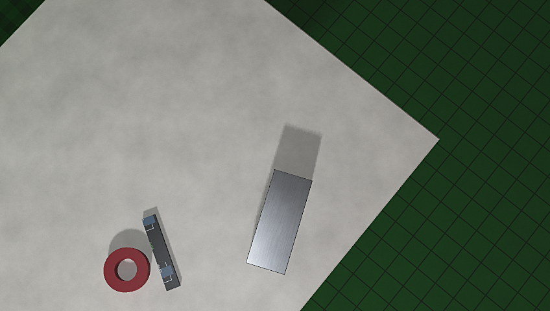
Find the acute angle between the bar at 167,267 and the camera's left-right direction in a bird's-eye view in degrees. 69 deg
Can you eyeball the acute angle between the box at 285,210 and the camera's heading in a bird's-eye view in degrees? 17 deg
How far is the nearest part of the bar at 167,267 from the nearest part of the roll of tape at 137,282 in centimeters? 1.1 centimeters
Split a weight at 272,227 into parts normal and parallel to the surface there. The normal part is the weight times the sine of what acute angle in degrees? 90 deg
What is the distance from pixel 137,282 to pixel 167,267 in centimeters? 4.6 centimeters
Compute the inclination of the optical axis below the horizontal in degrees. 80 deg
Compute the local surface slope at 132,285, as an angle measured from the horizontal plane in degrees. 0 deg
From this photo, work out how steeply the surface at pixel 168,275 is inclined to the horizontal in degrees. 0 deg
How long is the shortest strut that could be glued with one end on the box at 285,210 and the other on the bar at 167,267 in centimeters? 10.0 centimeters
